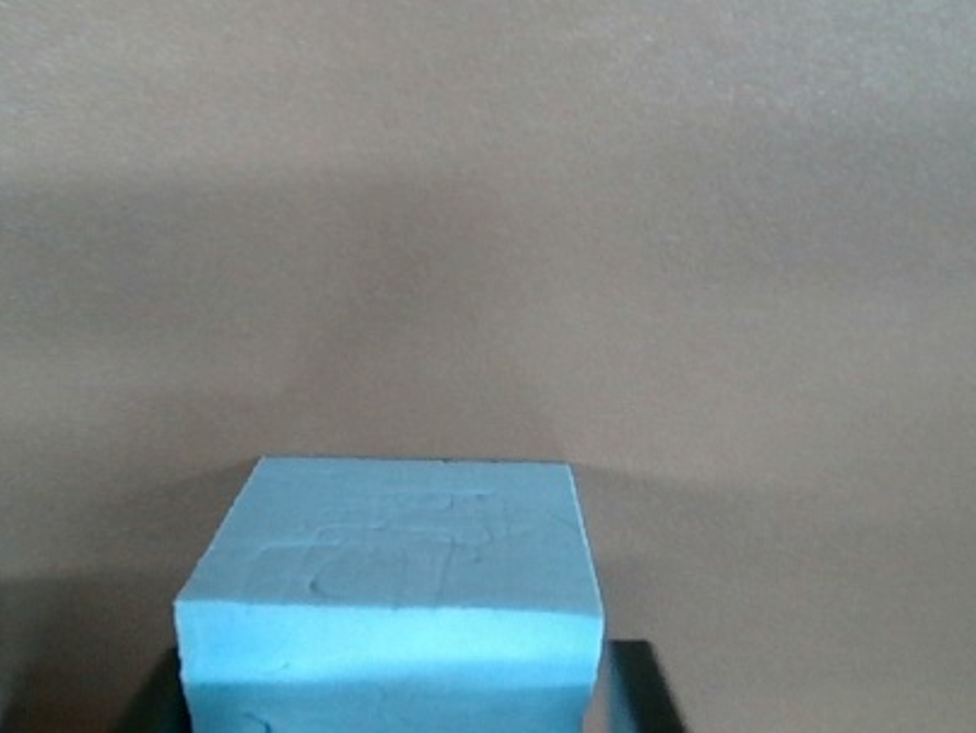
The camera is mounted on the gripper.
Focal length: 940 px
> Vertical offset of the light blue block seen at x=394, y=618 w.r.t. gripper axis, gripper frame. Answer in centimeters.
2.4 cm up
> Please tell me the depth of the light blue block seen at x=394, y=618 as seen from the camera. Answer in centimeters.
roughly 13.2 cm
